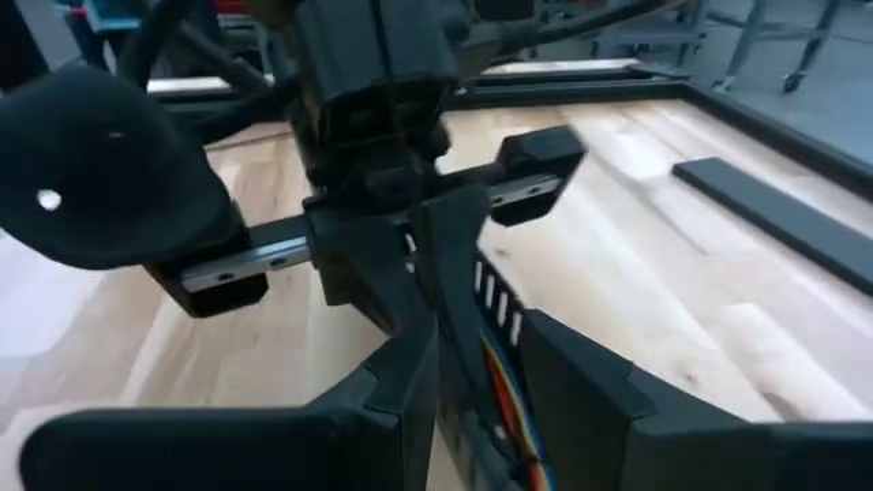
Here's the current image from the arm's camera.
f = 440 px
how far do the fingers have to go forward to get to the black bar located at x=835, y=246 18.7 centimeters
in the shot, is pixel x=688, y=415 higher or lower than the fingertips lower
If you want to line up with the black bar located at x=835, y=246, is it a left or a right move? right
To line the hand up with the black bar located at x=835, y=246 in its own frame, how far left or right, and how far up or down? right 26.2 centimeters, then down 5.0 centimeters
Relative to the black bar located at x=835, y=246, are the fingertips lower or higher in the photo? lower
